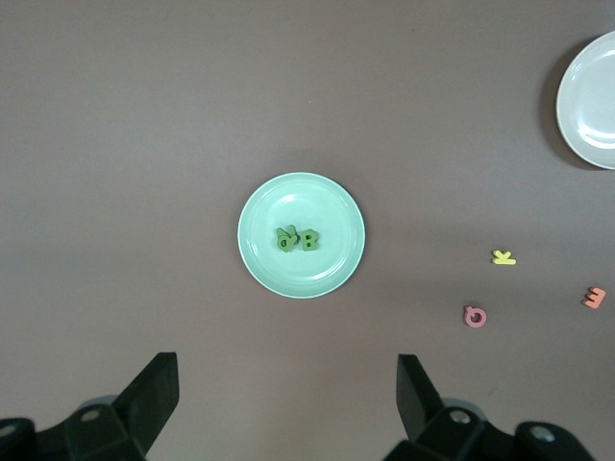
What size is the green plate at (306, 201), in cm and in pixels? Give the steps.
Actual span ≈ 19.9 cm
Edges: (238, 224), (363, 245)
Span in pixels = √((363 - 238)² + (245 - 224)²) = 127 px
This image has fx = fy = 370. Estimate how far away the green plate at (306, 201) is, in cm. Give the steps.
Depth = focal length × actual span / span in pixels = 370 × 19.9 / 127 = 58.0 cm
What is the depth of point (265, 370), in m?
0.645
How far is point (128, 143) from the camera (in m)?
0.602
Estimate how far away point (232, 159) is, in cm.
59.8
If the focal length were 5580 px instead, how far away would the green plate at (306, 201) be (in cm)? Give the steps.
Depth = focal length × actual span / span in pixels = 5580 × 19.9 / 127 = 874.3 cm
